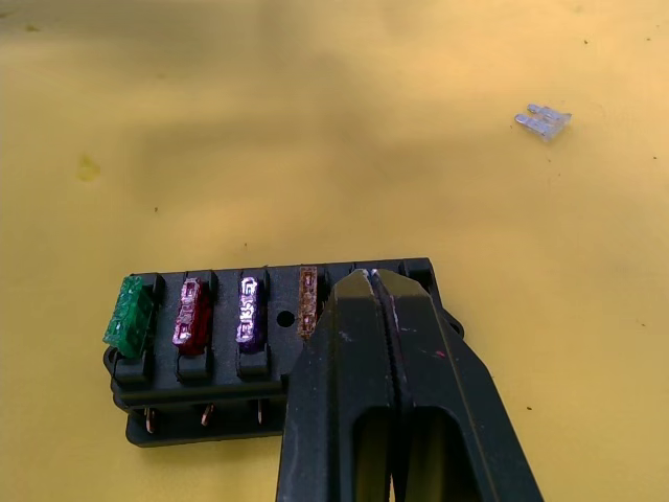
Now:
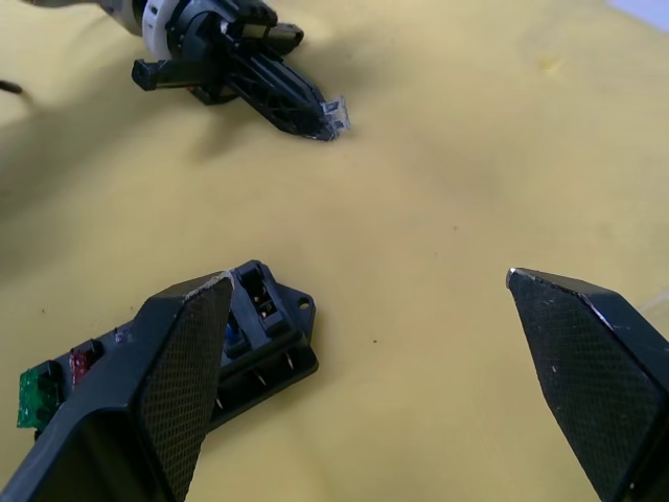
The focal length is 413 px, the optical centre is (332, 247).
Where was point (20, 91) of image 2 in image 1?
out of view
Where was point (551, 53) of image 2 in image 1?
out of view
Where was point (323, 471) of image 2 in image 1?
out of view
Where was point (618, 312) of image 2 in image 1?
on the gripper
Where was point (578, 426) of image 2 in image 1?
on the gripper
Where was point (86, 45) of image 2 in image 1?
out of view
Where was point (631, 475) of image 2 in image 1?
on the gripper
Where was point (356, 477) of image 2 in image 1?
out of view
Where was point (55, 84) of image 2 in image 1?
out of view
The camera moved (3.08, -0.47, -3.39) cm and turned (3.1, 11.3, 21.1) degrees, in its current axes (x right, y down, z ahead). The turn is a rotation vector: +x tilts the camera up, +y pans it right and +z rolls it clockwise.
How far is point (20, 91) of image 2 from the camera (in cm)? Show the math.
In image 1: out of view, so can't triangulate
Estimated depth ≈ 26.6 cm
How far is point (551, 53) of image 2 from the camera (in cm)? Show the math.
In image 1: out of view, so can't triangulate
Estimated depth ≈ 27.9 cm
